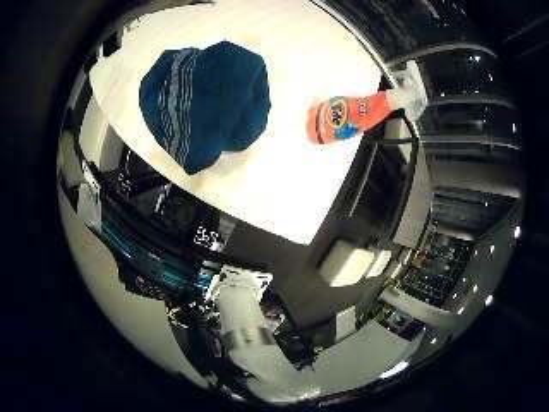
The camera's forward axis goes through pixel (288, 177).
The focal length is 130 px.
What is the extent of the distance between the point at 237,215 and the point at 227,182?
8.3cm

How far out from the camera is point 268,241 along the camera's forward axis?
1100 mm

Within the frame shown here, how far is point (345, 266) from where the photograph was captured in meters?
1.131

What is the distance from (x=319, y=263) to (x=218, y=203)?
1.672 m

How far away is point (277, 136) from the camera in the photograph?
0.316 m

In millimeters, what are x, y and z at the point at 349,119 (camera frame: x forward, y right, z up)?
(218, 105, 98)

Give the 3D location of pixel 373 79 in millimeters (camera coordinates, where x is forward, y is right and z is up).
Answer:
(503, 418, 478)

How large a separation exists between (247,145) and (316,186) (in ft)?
0.741

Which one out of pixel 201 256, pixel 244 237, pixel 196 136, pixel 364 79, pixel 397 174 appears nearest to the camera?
pixel 196 136

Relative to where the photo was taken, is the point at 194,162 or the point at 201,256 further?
the point at 201,256

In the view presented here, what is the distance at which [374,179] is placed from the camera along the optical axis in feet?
5.591

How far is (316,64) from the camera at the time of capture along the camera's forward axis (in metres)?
0.352

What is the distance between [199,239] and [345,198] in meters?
1.511

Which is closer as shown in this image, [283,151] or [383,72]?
[283,151]

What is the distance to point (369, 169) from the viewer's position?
1.348m

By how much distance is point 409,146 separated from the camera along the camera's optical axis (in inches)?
60.27

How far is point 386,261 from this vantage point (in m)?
1.763

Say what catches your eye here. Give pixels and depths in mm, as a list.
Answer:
- dark blue cloth [206, 103]: 170 mm
- white table [283, 172]: 330 mm
- orange spray bottle [343, 117]: 228 mm
